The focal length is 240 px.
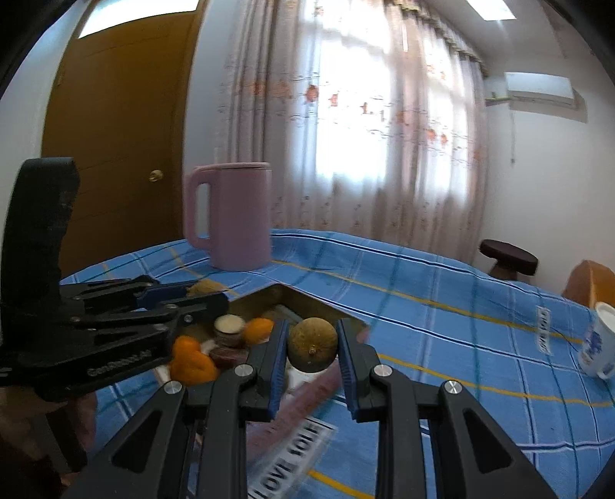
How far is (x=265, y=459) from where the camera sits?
132 millimetres

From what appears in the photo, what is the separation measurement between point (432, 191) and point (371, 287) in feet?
4.95

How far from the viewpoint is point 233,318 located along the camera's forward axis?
254mm

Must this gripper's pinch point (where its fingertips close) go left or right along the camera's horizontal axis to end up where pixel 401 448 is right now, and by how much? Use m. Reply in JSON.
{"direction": "right", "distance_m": 0.021}

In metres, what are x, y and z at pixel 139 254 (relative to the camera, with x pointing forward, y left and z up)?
(0.412, 0.366, 0.021)

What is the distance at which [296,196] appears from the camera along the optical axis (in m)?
1.11

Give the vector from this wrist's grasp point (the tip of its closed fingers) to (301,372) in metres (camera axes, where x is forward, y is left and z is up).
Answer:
(0.094, 0.010, -0.074)

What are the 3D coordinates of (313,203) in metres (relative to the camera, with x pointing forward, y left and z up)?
(1.148, -0.019, 0.302)

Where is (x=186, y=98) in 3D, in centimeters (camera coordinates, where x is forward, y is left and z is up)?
(77.6, 57.0, 76.7)

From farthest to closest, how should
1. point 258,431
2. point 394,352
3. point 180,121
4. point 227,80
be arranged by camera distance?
point 180,121 > point 227,80 > point 394,352 > point 258,431

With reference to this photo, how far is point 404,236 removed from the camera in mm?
1471

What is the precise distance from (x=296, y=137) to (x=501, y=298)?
1.04 m

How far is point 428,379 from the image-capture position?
0.21m

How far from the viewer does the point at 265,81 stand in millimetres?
831

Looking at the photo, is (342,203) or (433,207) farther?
(433,207)

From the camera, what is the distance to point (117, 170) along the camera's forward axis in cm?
70.4

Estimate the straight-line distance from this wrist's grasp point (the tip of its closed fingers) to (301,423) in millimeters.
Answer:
107

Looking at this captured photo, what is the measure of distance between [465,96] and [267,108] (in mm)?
1834

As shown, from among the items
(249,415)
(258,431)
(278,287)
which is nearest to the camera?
(249,415)

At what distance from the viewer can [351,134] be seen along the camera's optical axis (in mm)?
1132

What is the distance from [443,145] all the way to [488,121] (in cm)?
98.4

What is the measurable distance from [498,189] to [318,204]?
198.0cm

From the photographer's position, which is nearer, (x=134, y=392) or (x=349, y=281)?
(x=134, y=392)

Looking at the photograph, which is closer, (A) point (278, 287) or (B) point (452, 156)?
(A) point (278, 287)

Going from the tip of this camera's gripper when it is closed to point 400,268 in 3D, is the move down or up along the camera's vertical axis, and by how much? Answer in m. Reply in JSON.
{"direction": "up", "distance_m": 0.029}

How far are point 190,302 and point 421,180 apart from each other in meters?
1.65

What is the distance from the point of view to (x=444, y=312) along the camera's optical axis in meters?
0.33
